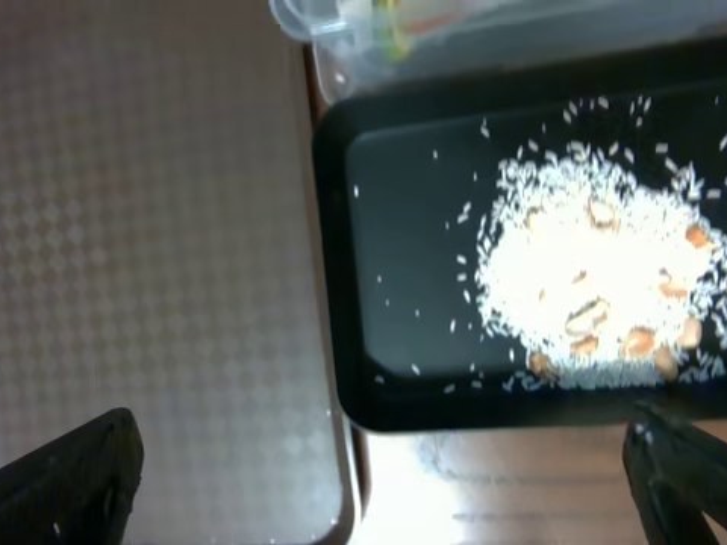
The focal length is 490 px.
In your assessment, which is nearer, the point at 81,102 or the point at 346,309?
the point at 346,309

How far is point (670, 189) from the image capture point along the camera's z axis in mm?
269

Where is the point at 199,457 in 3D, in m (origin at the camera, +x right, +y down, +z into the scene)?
(-0.111, 0.125, 0.333)

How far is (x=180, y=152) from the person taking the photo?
330 mm

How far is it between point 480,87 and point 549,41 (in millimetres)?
41

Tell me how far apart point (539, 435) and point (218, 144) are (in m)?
0.272

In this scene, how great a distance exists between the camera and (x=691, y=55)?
9.64 inches

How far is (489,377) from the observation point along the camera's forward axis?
292 millimetres

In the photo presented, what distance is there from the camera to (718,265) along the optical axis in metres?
0.264

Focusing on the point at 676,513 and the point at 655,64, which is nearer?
the point at 676,513

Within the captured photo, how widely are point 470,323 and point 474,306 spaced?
1.0 centimetres

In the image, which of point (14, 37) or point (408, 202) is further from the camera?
point (14, 37)

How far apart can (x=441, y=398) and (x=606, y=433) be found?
9.7 cm

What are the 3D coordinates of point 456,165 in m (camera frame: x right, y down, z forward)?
(0.056, -0.064, 0.294)

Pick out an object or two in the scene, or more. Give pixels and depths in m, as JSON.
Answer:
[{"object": "rice scraps", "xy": [605, 280], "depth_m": 0.275}]

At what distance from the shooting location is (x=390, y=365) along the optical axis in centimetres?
30.6

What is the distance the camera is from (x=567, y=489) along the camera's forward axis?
287 millimetres

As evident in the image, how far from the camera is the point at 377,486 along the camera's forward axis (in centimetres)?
30.9
